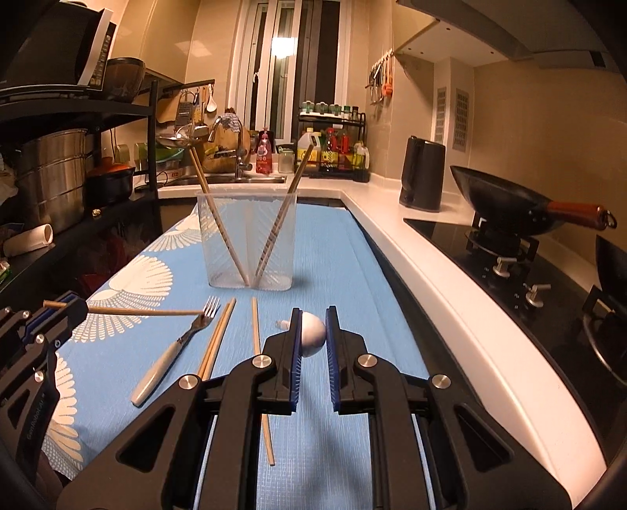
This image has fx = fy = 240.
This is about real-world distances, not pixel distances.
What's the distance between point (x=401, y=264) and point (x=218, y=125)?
The distance is about 1.174 meters.
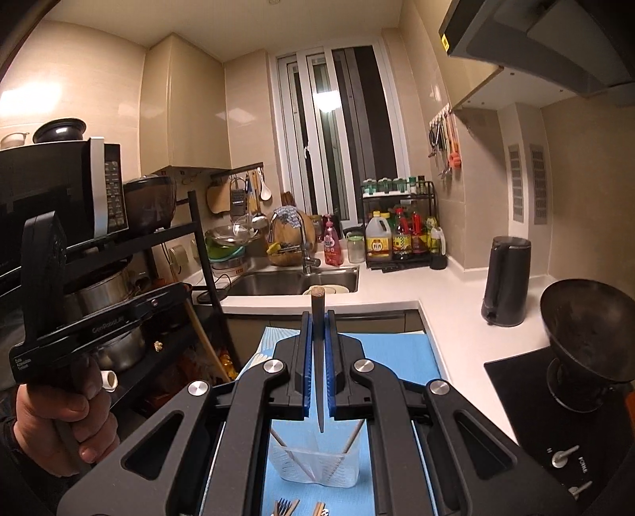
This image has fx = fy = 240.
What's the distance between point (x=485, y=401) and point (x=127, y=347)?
The distance is about 0.958 meters.
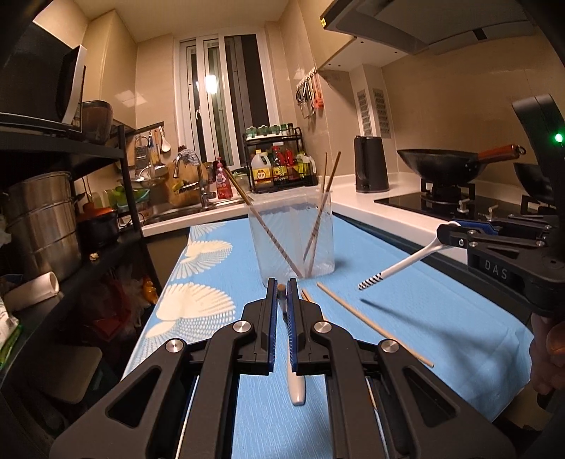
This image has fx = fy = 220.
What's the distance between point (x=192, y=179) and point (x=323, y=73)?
The distance is about 1.018 meters.
